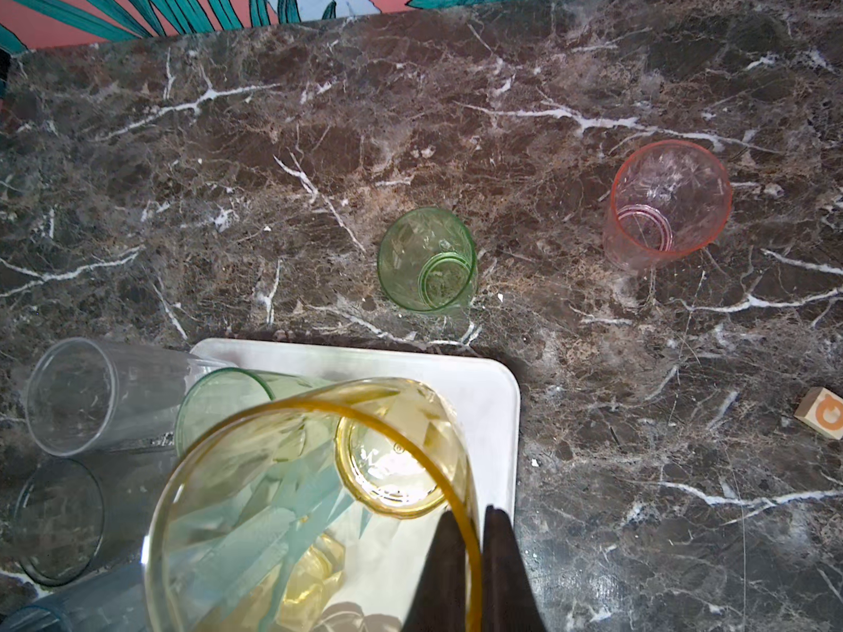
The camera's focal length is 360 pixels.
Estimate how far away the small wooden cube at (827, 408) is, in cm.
28.8
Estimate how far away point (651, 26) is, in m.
0.37
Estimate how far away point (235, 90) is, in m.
0.45
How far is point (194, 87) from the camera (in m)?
0.46
